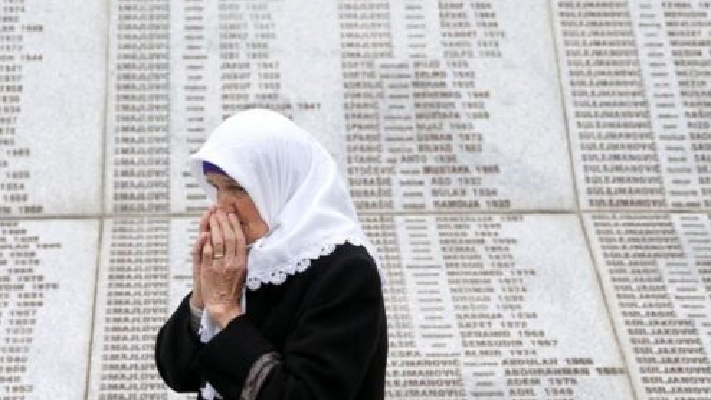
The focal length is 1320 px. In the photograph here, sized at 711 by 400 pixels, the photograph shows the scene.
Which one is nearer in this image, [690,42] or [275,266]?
[275,266]

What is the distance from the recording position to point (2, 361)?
6.13m

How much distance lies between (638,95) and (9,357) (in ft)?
12.6

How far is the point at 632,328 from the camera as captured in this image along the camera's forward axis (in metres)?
6.54

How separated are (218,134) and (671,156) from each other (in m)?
4.50

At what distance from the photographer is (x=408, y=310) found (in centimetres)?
657

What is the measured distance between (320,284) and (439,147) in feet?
13.7

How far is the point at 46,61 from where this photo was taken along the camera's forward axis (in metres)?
7.60

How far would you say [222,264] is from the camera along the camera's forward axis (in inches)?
135

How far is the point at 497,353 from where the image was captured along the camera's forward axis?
6370 mm

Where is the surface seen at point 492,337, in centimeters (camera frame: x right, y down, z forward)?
(67, 67, 645)

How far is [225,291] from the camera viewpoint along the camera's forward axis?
342 centimetres

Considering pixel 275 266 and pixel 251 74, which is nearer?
pixel 275 266

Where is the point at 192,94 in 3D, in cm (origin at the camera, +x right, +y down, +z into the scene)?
(-93, -60, 754)

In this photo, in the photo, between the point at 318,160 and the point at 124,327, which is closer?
the point at 318,160

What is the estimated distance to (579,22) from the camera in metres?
8.03

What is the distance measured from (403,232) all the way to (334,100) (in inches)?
38.8

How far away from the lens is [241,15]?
7.89 meters

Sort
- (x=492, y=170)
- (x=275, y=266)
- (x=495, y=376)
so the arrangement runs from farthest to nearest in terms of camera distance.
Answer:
(x=492, y=170), (x=495, y=376), (x=275, y=266)

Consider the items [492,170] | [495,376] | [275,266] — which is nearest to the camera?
[275,266]

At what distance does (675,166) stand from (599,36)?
1011 mm

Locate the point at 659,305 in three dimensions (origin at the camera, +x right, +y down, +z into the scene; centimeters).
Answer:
(151, 53, 667)

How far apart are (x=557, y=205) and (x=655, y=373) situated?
128 cm
